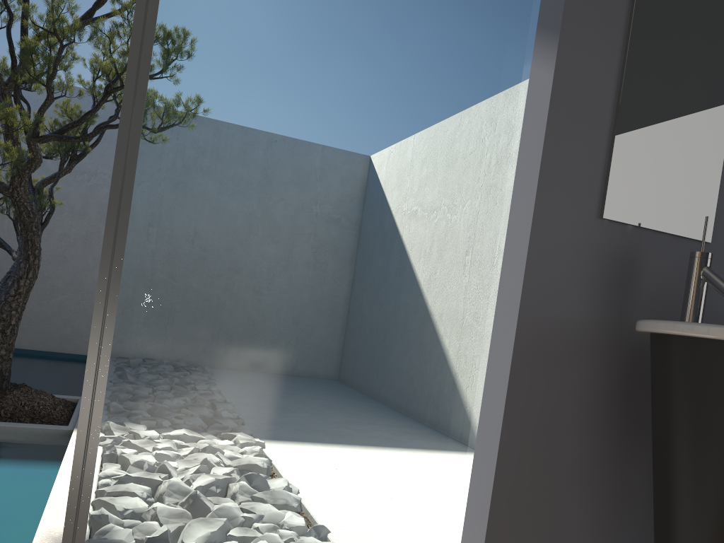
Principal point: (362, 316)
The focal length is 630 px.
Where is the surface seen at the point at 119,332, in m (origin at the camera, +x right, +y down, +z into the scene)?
(-0.49, 0.03, 1.26)

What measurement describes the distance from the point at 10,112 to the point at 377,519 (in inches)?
105

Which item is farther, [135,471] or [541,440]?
[541,440]

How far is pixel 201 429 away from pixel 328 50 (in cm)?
86

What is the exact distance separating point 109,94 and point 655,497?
10.2ft

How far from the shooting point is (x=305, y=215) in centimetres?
137

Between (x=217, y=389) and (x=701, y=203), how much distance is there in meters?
1.29

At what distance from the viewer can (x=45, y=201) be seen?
4.14 m

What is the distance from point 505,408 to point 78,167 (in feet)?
20.6

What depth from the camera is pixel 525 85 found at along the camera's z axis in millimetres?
1543

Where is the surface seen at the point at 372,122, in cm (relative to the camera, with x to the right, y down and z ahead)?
(2, -44, 141)

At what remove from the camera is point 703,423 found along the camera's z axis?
110cm

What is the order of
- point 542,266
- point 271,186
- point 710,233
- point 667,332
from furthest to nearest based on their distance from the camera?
point 710,233, point 542,266, point 271,186, point 667,332

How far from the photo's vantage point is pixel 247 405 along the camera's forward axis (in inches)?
53.3

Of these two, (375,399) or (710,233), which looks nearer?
(375,399)

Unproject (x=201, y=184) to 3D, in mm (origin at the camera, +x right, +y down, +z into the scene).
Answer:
(-331, -274, 1292)

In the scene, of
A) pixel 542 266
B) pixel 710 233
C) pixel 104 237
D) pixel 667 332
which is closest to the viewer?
pixel 667 332

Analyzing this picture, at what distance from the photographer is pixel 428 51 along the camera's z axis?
1449mm

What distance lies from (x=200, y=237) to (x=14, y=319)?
9.76ft

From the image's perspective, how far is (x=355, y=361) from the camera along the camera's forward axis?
1.44m

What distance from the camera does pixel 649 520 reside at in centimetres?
162

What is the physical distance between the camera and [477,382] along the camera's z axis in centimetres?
155

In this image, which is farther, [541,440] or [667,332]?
[541,440]
